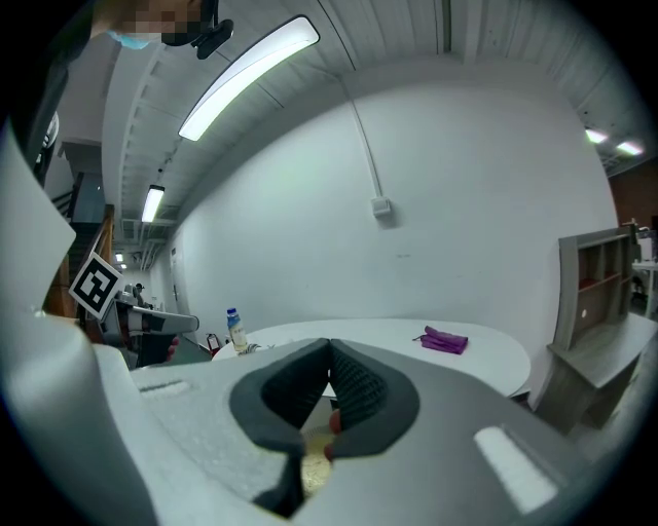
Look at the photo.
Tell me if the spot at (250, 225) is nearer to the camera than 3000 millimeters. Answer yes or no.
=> Yes.
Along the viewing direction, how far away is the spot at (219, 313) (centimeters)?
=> 159.7 centimeters.
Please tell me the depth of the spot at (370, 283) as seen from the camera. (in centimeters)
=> 83.2 centimeters.
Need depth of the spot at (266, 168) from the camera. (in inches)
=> 45.7 inches.
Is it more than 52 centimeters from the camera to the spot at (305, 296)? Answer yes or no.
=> Yes.
